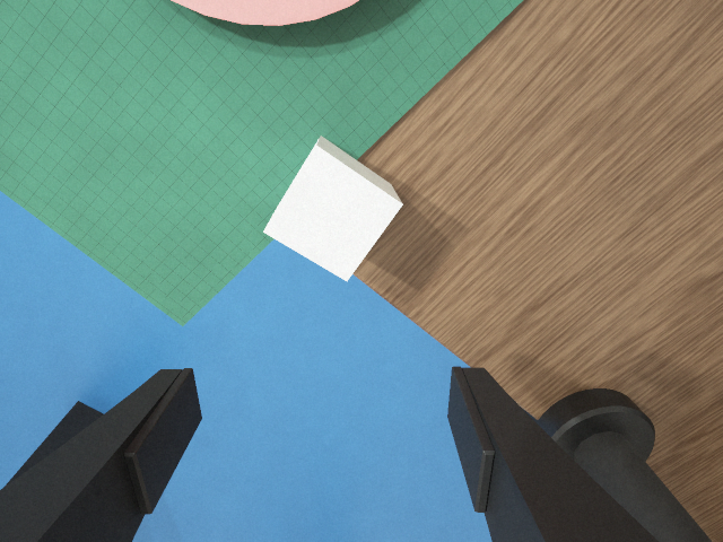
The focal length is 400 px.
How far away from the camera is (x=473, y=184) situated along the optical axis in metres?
0.245

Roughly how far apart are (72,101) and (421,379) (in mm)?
1393

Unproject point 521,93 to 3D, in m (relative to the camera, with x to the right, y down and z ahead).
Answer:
(0.091, -0.101, 0.226)

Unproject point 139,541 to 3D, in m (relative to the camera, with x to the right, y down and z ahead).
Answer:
(-0.975, 1.188, 1.738)

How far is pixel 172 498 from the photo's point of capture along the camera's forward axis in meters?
1.641

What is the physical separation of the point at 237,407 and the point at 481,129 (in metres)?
1.466

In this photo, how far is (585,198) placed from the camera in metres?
0.253

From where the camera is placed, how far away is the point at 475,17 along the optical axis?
0.679 feet

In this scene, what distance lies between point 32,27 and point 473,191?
0.825ft

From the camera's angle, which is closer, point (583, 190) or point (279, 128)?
point (279, 128)

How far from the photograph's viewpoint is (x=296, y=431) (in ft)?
5.019

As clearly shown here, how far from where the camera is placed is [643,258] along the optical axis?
0.893ft

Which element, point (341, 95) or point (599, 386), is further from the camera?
point (599, 386)

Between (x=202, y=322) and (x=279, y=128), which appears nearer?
(x=279, y=128)

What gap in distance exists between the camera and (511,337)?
29.3cm

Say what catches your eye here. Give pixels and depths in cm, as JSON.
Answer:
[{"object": "block", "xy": [333, 210], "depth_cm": 19.4}]

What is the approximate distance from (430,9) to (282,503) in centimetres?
189.7

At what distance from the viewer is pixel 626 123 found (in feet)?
0.772
